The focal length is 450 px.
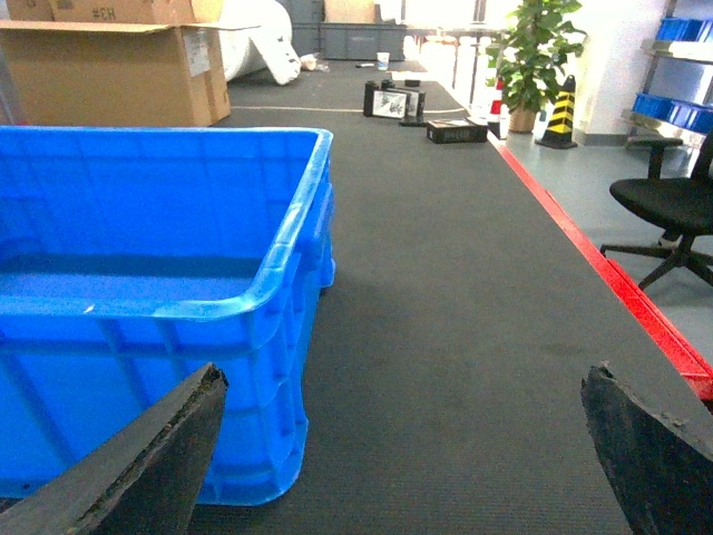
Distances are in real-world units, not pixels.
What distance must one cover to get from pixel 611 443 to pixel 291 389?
237 millimetres

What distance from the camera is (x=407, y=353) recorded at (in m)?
0.43

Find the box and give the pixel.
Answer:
(135,223)

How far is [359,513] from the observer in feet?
0.97

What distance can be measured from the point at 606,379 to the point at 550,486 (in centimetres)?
26.9

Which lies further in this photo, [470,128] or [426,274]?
[470,128]

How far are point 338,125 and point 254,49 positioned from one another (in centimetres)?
84.0

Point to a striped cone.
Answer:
[559, 112]

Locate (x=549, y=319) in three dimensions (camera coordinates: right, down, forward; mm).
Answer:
(203, 47, 487)

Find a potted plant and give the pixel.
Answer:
(535, 50)

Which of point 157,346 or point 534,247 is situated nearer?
point 157,346

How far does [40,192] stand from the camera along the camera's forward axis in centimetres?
51.2

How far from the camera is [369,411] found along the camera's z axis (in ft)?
1.21

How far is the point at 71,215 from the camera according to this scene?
52.6cm

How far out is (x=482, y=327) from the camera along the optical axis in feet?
1.55

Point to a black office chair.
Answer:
[668, 205]

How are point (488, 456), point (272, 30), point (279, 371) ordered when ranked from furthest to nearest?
point (272, 30)
point (488, 456)
point (279, 371)

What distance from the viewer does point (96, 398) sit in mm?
243

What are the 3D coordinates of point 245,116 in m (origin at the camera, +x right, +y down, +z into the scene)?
(-0.357, -0.481, 1.333)

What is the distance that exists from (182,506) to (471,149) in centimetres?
107.7

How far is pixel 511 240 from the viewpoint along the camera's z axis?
654mm
